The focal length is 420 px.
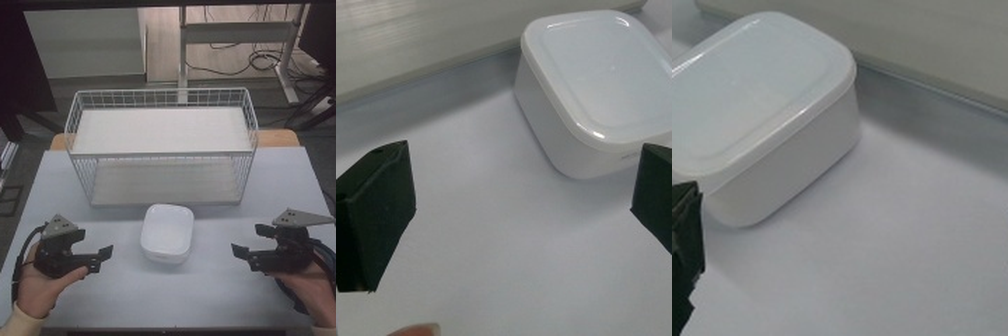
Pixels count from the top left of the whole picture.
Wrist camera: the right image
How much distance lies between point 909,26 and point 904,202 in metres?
0.155

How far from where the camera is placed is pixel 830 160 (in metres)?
0.265

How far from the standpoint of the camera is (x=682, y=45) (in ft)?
1.335

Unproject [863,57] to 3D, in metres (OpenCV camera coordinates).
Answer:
(0.017, -0.084, 0.324)

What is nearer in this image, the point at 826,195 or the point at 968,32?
the point at 826,195

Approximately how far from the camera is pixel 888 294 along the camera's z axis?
0.219 meters

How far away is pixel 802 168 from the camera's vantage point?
0.251 meters

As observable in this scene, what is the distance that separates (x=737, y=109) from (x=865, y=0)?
188 mm

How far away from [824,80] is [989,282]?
137mm

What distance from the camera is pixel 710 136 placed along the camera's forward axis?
22.5cm

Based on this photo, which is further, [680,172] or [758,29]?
[758,29]

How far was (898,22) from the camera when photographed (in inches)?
13.36

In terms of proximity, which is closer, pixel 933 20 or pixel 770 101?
pixel 770 101

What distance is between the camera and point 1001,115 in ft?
0.910

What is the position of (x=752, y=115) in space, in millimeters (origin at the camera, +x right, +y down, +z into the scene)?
(-48, -28, 229)

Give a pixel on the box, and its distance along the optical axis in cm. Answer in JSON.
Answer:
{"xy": [746, 111], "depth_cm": 23.2}

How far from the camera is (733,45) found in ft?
0.900

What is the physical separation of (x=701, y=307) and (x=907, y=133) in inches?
6.63
